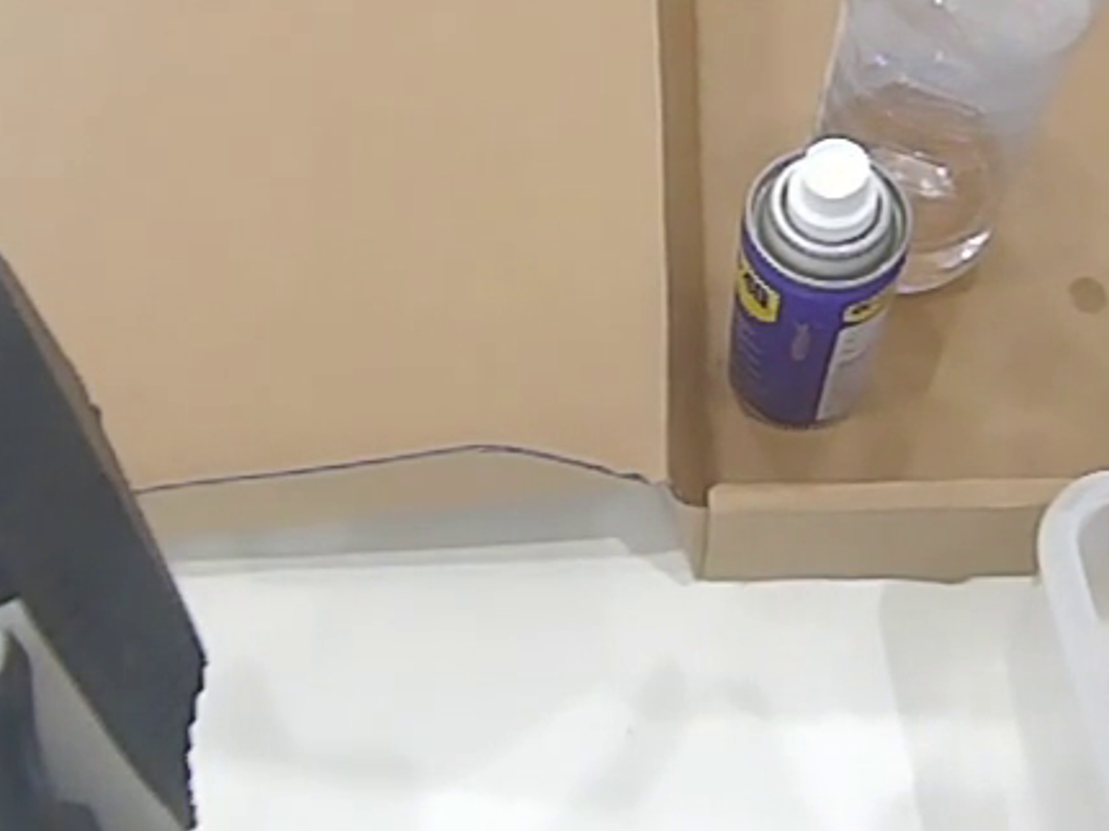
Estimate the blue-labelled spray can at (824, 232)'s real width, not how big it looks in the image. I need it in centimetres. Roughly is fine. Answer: 4 centimetres.
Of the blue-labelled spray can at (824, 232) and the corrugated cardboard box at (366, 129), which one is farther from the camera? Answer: The corrugated cardboard box.
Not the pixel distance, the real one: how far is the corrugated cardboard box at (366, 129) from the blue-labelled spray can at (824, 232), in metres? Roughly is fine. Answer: 0.17 metres.
